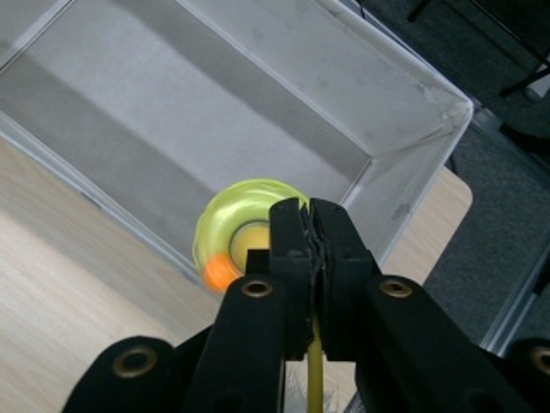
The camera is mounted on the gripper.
How much is the distance from the spot at pixel (x=454, y=289) to the spot at pixel (x=509, y=169)? Use centimetres.
Answer: approximately 47cm
Estimate how far from the lens the spot at pixel (x=454, y=289) is. Use centimetres.
Answer: approximately 122cm
Depth to the spot at pixel (x=19, y=260), please. Use centimetres.
Answer: approximately 44cm
Say the depth of the spot at pixel (x=530, y=121). Use centimetres.
Answer: approximately 136cm
How far into the scene is the spot at pixel (x=428, y=195), counting from the camera? Use centimetres.
Answer: approximately 54cm
how far apart the spot at pixel (x=530, y=332) and the spot at pixel (x=511, y=116)
Use centimetres.
Answer: approximately 76cm
